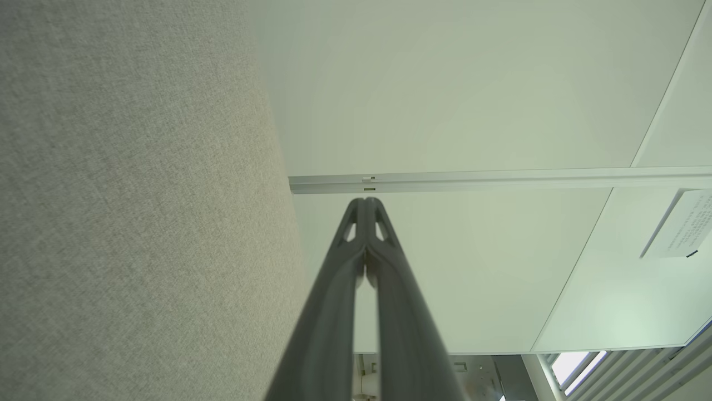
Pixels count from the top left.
[request] Say the depth of the point at (601, 317). A rough figure will do. Answer in a sentence.
[reply] Relative to the camera, the point at (601, 317) sits at a depth of 108 cm.
[request] Say the depth of the point at (414, 72). A rough figure will do. Answer in a sentence.
[reply] Relative to the camera, the point at (414, 72) sits at a depth of 62 cm.
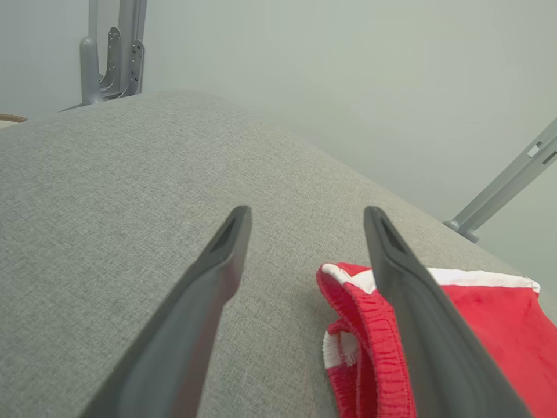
[request] Say the depth of the point at (506, 153). A rough figure will do. Answer in a sentence.
[reply] Relative to the camera, the point at (506, 153) sits at a depth of 56 cm.
[request] Say the depth of the point at (10, 363). A rough figure will do. Answer in a sentence.
[reply] Relative to the camera, the point at (10, 363) sits at a depth of 13 cm.
